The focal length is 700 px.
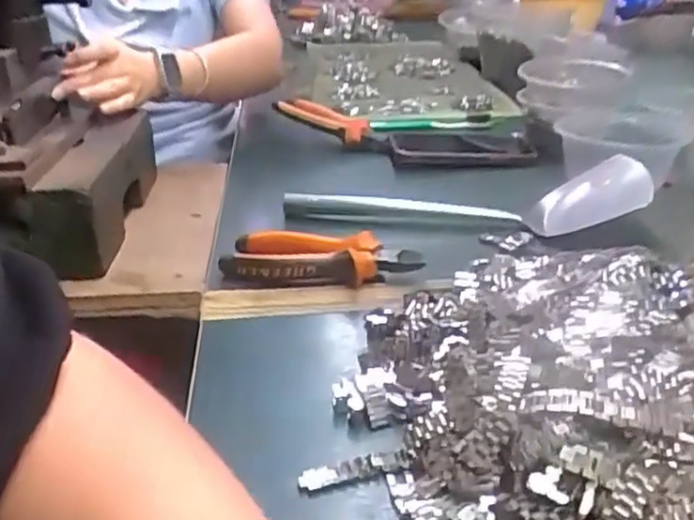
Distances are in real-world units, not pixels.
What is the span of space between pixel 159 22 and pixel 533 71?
0.561 metres

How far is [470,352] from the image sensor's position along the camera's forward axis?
395mm

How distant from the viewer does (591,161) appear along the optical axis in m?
0.658

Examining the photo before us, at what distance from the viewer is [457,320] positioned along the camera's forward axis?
1.431 feet

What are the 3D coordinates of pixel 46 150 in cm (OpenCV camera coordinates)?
(-25.0, -9.1, 57.3)

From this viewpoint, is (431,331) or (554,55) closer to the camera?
(431,331)

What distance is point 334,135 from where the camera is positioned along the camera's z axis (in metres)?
0.877

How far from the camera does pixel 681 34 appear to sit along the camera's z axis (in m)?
1.506

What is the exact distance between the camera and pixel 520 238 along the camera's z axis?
1.909 ft

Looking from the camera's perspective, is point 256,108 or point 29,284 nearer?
point 29,284

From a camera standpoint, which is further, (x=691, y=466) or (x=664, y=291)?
(x=664, y=291)

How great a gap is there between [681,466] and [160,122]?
988mm

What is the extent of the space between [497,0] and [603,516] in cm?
151.0

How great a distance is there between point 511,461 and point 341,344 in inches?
6.46

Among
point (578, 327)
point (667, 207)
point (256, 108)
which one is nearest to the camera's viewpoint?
point (578, 327)

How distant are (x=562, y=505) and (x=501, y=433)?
3.9 cm

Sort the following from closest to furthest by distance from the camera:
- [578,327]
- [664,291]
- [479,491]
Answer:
1. [479,491]
2. [578,327]
3. [664,291]

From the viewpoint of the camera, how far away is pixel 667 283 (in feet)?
1.456

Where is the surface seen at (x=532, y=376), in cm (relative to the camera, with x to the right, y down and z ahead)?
(9.1, 5.7, 34.7)

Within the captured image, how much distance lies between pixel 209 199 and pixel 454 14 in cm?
107.0

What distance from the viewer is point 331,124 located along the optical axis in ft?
2.877

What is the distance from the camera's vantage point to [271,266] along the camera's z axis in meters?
0.522

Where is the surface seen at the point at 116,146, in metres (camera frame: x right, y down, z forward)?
(-0.214, -0.105, 0.643)
